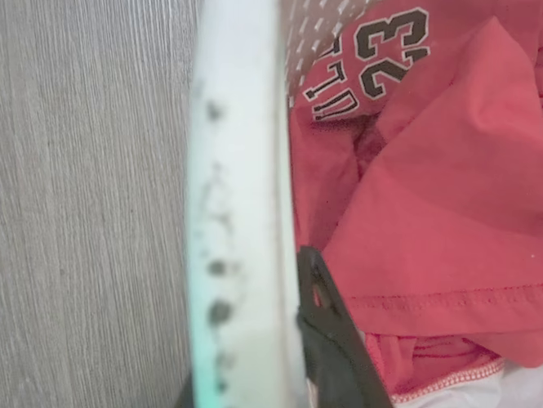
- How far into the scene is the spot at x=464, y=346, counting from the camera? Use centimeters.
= 16.5
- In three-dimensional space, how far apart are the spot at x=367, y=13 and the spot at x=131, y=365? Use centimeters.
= 34.9
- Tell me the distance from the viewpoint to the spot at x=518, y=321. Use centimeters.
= 14.9
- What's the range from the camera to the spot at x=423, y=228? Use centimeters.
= 15.1
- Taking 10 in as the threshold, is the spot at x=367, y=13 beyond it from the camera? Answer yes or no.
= no
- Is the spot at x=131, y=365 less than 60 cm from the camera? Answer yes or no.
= yes
